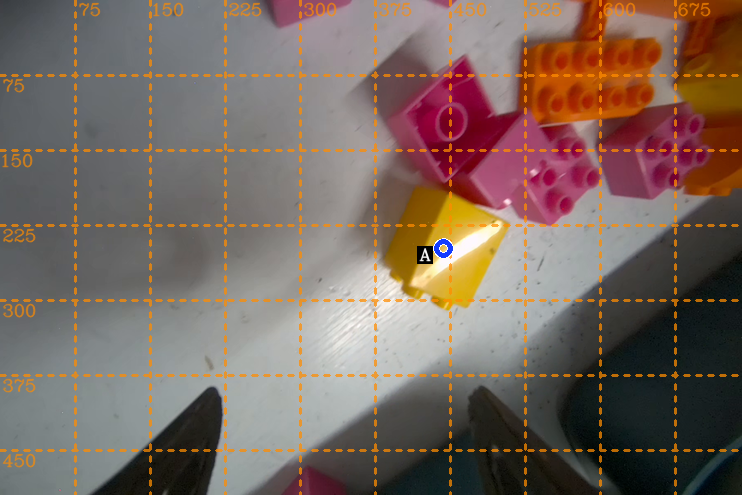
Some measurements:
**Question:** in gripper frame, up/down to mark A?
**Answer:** Up 3.5 centimetres

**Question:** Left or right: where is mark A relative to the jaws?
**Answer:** Right

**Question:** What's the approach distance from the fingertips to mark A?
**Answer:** About 3.8 centimetres

